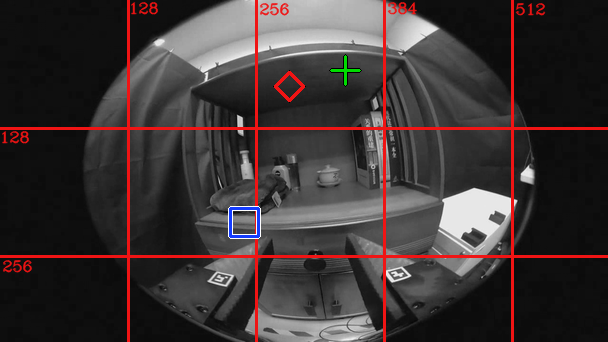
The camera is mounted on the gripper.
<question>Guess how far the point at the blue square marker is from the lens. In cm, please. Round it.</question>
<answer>29</answer>
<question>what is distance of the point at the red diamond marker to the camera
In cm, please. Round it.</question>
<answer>40</answer>
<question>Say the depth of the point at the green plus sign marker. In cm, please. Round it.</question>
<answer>32</answer>
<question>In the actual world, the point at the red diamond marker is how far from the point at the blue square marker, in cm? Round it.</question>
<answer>45</answer>
